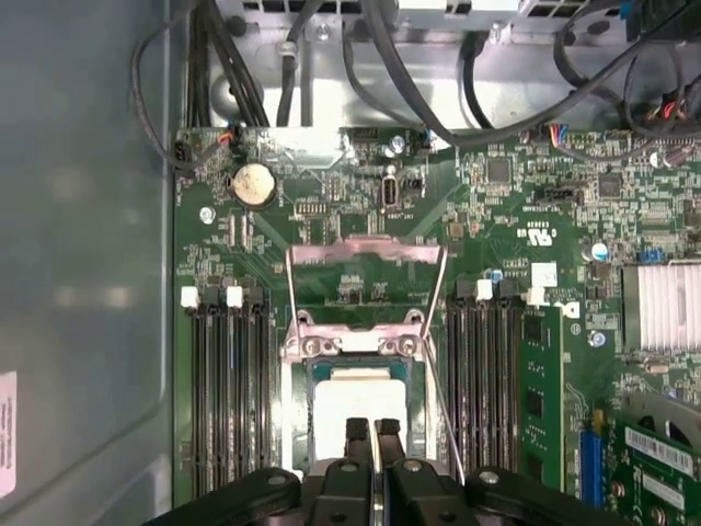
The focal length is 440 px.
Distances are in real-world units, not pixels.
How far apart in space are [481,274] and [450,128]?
0.265ft

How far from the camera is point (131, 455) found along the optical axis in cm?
17.3

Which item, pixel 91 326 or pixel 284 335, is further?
pixel 284 335

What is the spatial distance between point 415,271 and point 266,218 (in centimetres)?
7.8

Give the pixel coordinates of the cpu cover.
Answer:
(365,251)

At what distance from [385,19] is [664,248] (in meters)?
0.184

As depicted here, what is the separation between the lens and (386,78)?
0.233m

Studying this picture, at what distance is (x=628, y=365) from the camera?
0.218 m

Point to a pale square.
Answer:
(352, 412)

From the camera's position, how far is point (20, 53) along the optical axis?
0.104 meters

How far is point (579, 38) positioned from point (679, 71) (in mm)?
54

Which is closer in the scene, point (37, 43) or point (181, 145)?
point (37, 43)

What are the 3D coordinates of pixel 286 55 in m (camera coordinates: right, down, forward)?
(-0.033, -0.113, 0.231)

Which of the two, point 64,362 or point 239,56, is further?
point 239,56

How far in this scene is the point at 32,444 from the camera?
0.115 meters

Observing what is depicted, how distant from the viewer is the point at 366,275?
21.6 centimetres

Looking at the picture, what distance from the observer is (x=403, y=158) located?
219mm

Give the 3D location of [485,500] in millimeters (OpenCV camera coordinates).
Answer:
(32, 54, 101)

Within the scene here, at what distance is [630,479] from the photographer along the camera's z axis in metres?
0.186
